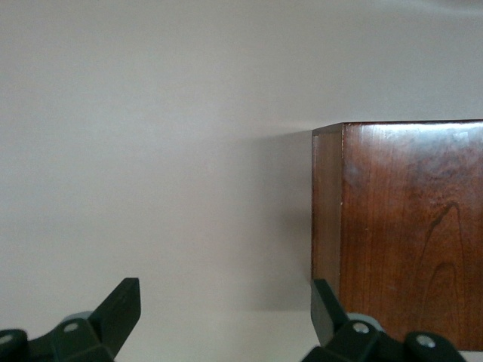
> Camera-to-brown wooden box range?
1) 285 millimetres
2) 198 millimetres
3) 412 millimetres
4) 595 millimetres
3
